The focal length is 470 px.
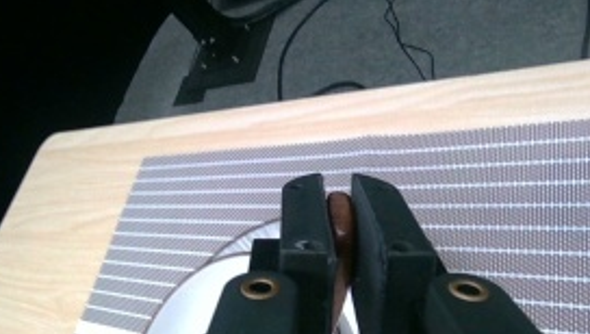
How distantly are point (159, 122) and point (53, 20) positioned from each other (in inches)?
35.91

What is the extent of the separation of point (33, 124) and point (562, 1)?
4.037 ft

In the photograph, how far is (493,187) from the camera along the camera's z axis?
26.1cm

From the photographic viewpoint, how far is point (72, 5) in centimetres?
121.6

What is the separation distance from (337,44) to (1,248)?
41.19 inches

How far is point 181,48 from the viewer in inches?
65.31

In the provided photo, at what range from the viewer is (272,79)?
4.605 feet

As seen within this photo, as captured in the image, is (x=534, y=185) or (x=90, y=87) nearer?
(x=534, y=185)

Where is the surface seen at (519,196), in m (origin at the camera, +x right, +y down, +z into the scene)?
(0.119, 0.016, 0.252)

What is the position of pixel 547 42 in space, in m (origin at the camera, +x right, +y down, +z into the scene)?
(0.542, -0.268, 1.022)

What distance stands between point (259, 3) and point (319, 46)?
0.372 meters

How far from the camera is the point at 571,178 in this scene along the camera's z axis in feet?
0.797

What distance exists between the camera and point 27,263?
0.452 metres

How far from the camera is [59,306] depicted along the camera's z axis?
0.397m

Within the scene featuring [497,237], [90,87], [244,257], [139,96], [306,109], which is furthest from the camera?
[139,96]

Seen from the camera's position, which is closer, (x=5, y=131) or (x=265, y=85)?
(x=5, y=131)

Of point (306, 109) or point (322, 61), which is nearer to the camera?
point (306, 109)

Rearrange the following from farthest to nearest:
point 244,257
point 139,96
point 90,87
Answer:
point 139,96, point 90,87, point 244,257

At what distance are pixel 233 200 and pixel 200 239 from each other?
38mm

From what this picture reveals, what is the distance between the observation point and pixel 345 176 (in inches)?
12.33

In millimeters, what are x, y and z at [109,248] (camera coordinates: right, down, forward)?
(-159, 70, 400)

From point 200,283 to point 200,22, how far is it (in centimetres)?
134.8

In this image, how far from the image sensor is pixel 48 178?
50.8 centimetres
